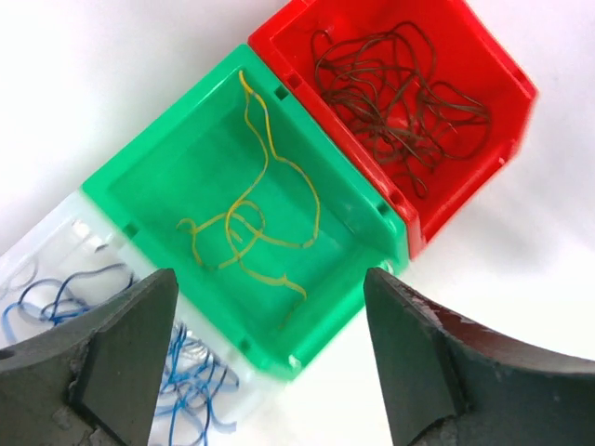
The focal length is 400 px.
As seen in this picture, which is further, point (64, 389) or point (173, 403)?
point (173, 403)

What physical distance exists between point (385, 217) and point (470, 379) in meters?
0.172

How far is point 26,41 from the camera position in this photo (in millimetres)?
267

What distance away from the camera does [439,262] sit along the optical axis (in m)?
0.334

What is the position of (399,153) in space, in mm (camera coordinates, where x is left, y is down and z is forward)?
(-78, -54, 316)

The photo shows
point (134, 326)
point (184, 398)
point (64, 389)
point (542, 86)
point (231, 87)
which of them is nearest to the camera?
point (64, 389)

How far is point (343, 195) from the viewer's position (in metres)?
0.256

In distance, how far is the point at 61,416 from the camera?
6.6 centimetres

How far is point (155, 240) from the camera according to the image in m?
0.214

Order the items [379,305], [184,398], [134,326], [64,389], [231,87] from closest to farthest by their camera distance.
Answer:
[64,389] → [134,326] → [379,305] → [231,87] → [184,398]

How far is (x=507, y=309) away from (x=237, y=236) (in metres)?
0.236

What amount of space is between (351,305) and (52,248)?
203 mm

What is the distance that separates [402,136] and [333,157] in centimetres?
10.7

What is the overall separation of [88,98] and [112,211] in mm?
118

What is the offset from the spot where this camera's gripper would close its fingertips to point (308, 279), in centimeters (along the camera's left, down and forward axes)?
(-1.8, 2.4, 15.9)

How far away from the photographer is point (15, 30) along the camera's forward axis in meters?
0.265

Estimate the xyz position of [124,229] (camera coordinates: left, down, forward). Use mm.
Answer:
(93, 3, 209)

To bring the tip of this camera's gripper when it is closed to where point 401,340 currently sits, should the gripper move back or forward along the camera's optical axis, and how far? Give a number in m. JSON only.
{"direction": "back", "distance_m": 0.041}

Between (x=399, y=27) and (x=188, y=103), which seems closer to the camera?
(x=188, y=103)

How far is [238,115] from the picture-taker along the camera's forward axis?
0.292 metres

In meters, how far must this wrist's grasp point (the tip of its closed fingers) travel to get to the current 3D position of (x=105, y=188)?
0.114

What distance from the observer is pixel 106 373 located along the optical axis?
0.275 feet

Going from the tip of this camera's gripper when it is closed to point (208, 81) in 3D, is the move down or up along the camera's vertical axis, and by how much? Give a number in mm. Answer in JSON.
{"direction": "up", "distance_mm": 96}

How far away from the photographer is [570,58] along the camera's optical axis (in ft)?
1.162

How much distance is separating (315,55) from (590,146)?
25.6 cm

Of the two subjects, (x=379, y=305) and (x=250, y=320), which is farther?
(x=250, y=320)

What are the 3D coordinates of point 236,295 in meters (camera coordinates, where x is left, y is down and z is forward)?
(0.045, 0.053, 0.292)
